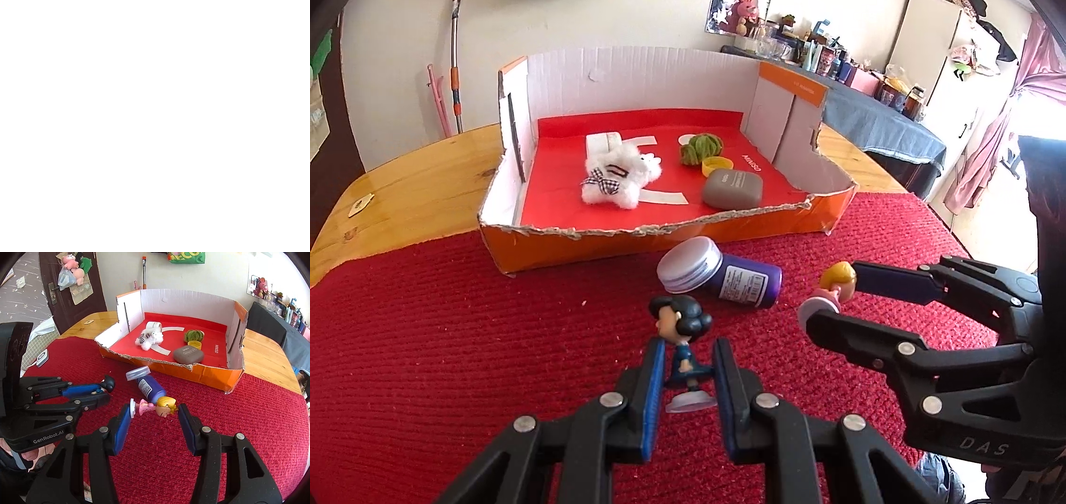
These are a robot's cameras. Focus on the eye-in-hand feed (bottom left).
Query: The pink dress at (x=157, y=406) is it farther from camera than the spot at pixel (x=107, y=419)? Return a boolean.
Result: False
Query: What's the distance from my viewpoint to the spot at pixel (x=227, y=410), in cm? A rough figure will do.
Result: The estimated depth of the spot at pixel (x=227, y=410) from the camera is 15 cm.
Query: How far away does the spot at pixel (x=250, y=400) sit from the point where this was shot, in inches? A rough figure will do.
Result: Along the camera's viewing axis, the spot at pixel (x=250, y=400) is 6 in out.
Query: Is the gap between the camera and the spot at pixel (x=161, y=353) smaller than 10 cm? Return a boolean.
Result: False
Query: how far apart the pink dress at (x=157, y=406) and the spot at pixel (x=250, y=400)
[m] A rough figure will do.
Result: Measured in 3D, the distance from the pink dress at (x=157, y=406) to the spot at pixel (x=250, y=400) is 0.17 m.
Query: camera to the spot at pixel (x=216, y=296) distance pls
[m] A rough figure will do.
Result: From where the picture was taken, the spot at pixel (x=216, y=296) is about 0.23 m away.
